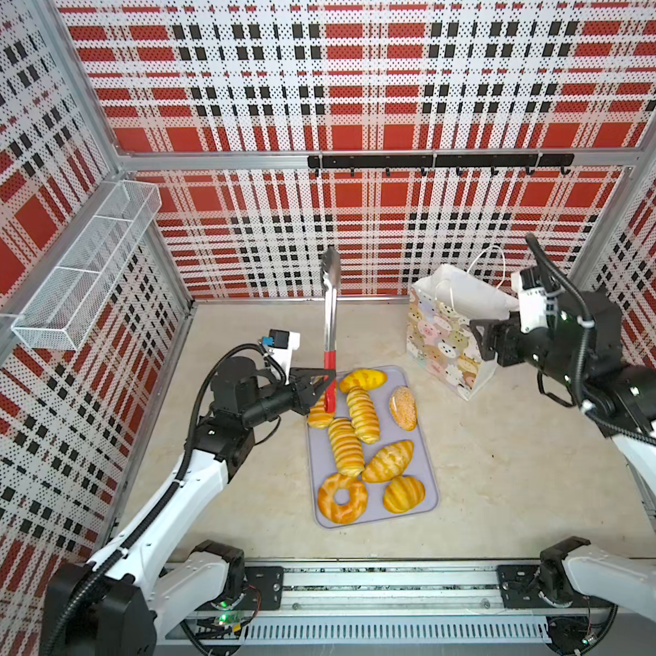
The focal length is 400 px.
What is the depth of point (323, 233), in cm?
110.2
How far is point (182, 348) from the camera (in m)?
1.137
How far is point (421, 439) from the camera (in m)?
0.933
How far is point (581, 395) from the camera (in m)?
0.462
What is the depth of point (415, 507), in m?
0.832
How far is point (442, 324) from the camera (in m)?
0.902
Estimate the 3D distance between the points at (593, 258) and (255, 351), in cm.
95.6
